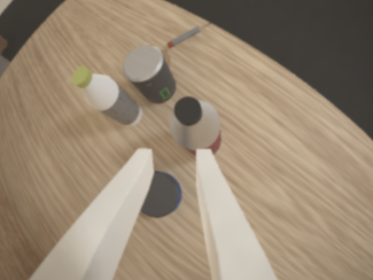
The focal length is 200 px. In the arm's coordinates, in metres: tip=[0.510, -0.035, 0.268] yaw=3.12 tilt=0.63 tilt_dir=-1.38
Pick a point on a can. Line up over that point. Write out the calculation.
Can: at (162, 195)
Spot straight below the gripper: (209, 174)
Gap right in the picture ~ -0.078 m
Gap up in the picture ~ -0.038 m
Picture right, in the arm's axes = (cos(yaw), sin(yaw)) = (cos(3.12), sin(3.12)) = (-1.000, 0.022)
Picture up, in the arm's axes = (-sin(yaw), cos(yaw)) = (-0.022, -1.000)
Move = gap right * picture right + gap up * picture up = -0.078 * (-1.000, 0.022) + (-0.038) * (-0.022, -1.000) = (0.079, 0.036) m
Target = tip + move = (0.510, -0.035) + (0.079, 0.036) = (0.589, 0.001) m
Distance to move = sqrt(0.079**2 + 0.036**2) = 0.087 m
Lined up before moving (within 0.02 m)? 0.087 >= 0.02, so no
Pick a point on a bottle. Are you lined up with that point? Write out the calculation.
Bottle: at (197, 131)
Spot straight below the gripper: (209, 174)
Gap right in the picture ~ -0.002 m
Gap up in the picture ~ 0.047 m
Picture right, in the arm's axes = (cos(yaw), sin(yaw)) = (cos(3.12), sin(3.12)) = (-1.000, 0.022)
Picture up, in the arm's axes = (-sin(yaw), cos(yaw)) = (-0.022, -1.000)
Move = gap right * picture right + gap up * picture up = -0.002 * (-1.000, 0.022) + 0.047 * (-0.022, -1.000) = (0.001, -0.047) m
Target = tip + move = (0.510, -0.035) + (0.001, -0.047) = (0.511, -0.082) m
Distance to move = sqrt(0.001**2 + (-0.047)**2) = 0.047 m
Lined up (within 0.02 m)? 0.047 >= 0.02, so no
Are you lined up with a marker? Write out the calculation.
Marker: at (186, 36)
Spot straight below the gripper: (209, 174)
Gap right in the picture ~ -0.044 m
Gap up in the picture ~ 0.306 m
Picture right, in the arm's axes = (cos(yaw), sin(yaw)) = (cos(3.12), sin(3.12)) = (-1.000, 0.022)
Picture up, in the arm's axes = (-sin(yaw), cos(yaw)) = (-0.022, -1.000)
Move = gap right * picture right + gap up * picture up = -0.044 * (-1.000, 0.022) + 0.306 * (-0.022, -1.000) = (0.037, -0.307) m
Target = tip + move = (0.510, -0.035) + (0.037, -0.307) = (0.547, -0.342) m
Distance to move = sqrt(0.037**2 + (-0.307)**2) = 0.309 m
Lined up (within 0.02 m)? 0.309 >= 0.02, so no
